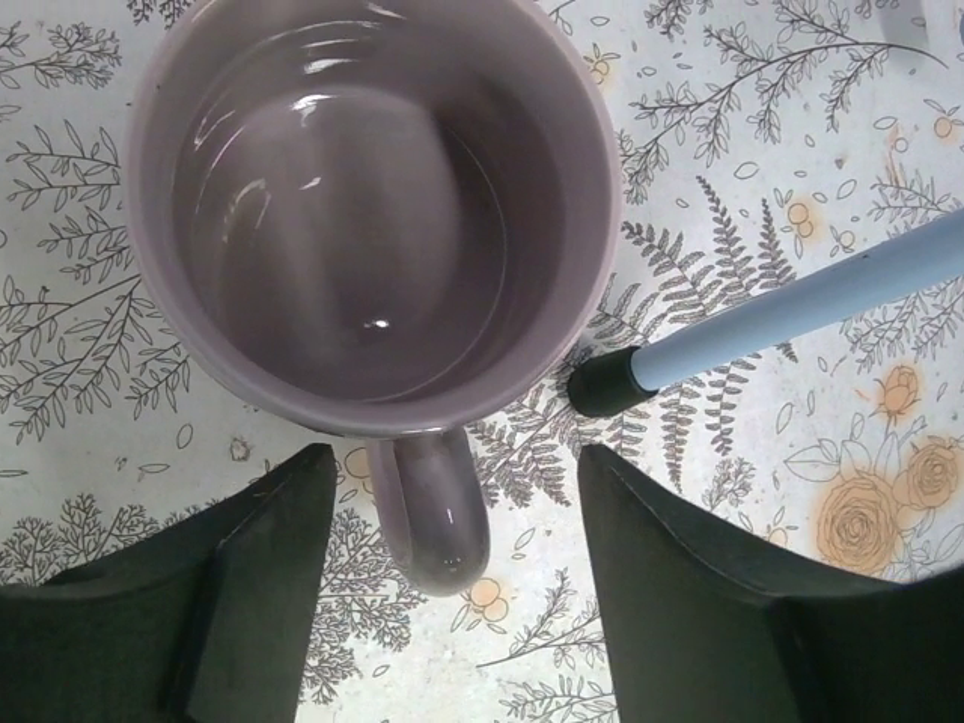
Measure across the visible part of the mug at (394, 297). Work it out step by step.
Real size ≈ 8.0 cm
Opposite edges: (152, 297), (598, 297)
Apparent size = 598 − 152 = 446 px
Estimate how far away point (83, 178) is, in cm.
17.8
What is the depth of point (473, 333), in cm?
16.4
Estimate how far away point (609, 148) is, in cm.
12.6
